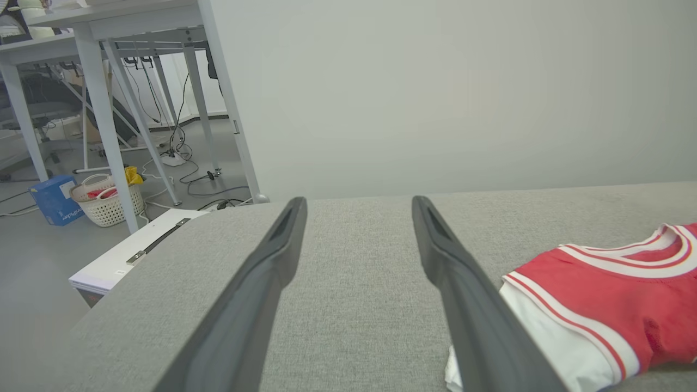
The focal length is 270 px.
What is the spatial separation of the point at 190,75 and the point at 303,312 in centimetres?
146.2

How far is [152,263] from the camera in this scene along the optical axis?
1.186 ft

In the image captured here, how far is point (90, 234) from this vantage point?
1.12m

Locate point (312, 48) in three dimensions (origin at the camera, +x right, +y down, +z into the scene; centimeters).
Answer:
(-7.4, -29.1, 55.2)

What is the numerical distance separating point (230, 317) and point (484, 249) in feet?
1.00

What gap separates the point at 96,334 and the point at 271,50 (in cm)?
54.8

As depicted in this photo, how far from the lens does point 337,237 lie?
0.35 meters

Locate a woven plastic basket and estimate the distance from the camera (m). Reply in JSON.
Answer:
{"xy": [108, 204], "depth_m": 1.114}

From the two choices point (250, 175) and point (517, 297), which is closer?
point (517, 297)

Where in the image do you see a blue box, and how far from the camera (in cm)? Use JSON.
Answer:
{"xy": [54, 198], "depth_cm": 113.8}

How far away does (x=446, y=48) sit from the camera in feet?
1.71

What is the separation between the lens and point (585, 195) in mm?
404

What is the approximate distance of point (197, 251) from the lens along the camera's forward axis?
364mm

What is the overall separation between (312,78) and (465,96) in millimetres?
331

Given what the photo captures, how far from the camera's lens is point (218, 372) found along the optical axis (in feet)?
0.17

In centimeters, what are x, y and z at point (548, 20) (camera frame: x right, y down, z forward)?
(37.3, -31.1, 47.5)

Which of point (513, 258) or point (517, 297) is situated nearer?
point (517, 297)

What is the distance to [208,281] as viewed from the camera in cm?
30.6

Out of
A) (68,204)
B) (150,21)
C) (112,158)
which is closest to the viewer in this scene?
(150,21)
